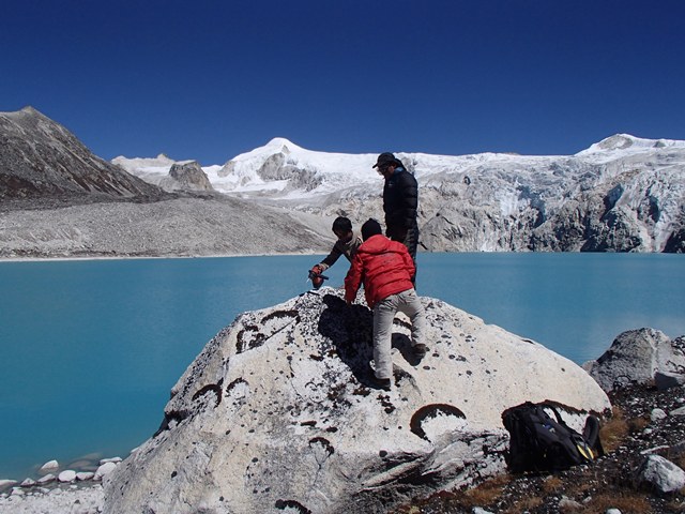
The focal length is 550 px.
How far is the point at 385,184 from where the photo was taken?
6977mm

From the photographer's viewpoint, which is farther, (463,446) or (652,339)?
(652,339)

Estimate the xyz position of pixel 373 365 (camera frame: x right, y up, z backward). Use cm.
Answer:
(35, -126, -644)

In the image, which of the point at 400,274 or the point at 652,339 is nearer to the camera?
the point at 400,274

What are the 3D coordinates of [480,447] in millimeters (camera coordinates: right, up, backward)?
(1455, -2009, -5859)

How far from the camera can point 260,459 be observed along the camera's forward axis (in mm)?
5387

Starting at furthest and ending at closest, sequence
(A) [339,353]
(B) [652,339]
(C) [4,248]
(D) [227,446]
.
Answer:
(C) [4,248], (B) [652,339], (A) [339,353], (D) [227,446]

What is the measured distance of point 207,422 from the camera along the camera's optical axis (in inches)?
229

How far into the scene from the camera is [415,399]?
6004 millimetres

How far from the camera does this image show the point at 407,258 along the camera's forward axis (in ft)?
20.4

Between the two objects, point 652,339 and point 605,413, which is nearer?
point 605,413

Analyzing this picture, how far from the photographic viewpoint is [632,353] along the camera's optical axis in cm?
954

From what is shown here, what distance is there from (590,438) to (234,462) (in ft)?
12.6

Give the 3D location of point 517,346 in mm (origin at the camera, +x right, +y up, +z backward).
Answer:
(2327, -1189, -7367)

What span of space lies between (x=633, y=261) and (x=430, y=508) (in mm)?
74704

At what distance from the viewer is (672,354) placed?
9.57 meters

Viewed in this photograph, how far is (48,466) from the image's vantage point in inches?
325

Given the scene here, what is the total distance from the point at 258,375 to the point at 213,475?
1.21m

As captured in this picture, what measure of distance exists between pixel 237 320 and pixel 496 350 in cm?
333

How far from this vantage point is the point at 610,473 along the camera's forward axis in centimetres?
534

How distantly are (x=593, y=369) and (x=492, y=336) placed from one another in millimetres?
3447

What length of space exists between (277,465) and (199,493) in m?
0.77

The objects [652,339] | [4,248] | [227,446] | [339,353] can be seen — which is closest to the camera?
[227,446]
